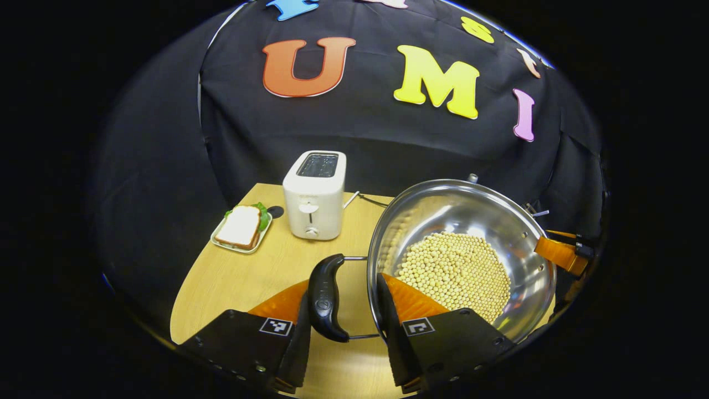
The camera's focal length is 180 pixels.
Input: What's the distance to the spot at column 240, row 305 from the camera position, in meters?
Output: Depth: 0.224 meters.
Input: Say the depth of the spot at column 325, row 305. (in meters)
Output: The spot at column 325, row 305 sits about 0.093 meters away.
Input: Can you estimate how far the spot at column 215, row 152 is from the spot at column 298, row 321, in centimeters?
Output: approx 70.7 centimeters
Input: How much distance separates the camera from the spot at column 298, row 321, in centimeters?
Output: It's about 7.3 centimeters away.
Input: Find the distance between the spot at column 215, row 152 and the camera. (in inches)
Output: The spot at column 215, row 152 sits about 19.2 inches away.
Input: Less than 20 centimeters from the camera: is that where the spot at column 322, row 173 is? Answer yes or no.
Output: no
